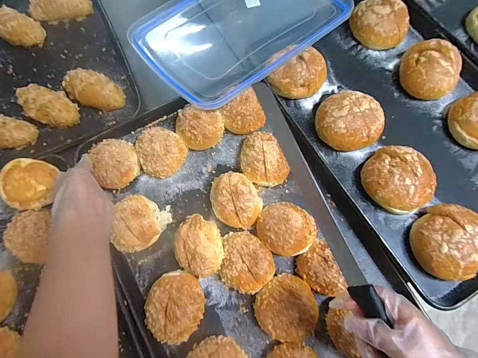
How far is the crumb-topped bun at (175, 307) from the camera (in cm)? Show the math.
Edges: (176, 270), (176, 345)
True size ≈ 11.8 cm
Size in pixels = 345 − 270 = 75 px
Focal length ≈ 280 px
Distance = focal length × true size / size in pixels = 280 × 11.8 / 75 = 44.1 cm
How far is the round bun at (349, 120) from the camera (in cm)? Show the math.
Edges: (314, 120), (385, 120)
True size ≈ 13.3 cm
Size in pixels = 385 − 314 = 71 px
Distance = focal length × true size / size in pixels = 280 × 13.3 / 71 = 52.5 cm
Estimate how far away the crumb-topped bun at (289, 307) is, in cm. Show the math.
Edges: (285, 273), (285, 342)
True size ≈ 10.8 cm
Size in pixels = 342 − 273 = 69 px
Distance = focal length × true size / size in pixels = 280 × 10.8 / 69 = 43.8 cm
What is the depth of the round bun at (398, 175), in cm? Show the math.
Edges: (360, 179), (436, 179)
True size ≈ 13.1 cm
Size in pixels = 436 − 360 = 76 px
Distance = focal length × true size / size in pixels = 280 × 13.1 / 76 = 48.3 cm
